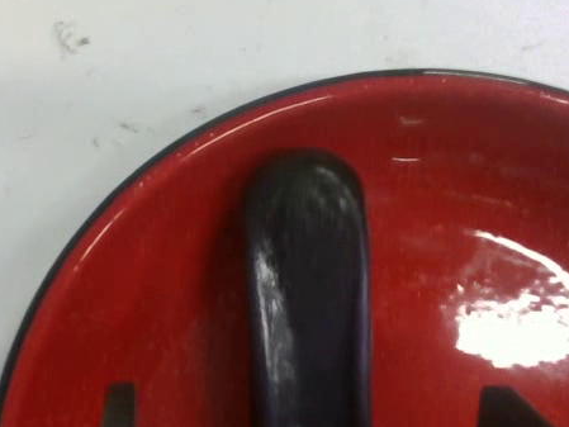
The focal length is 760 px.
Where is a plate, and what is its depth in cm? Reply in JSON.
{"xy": [138, 295], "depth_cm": 25.3}
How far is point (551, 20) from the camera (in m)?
0.275
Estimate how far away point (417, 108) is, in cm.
24.4
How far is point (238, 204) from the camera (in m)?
0.255
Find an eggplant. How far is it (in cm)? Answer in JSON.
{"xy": [308, 295], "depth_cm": 22.9}
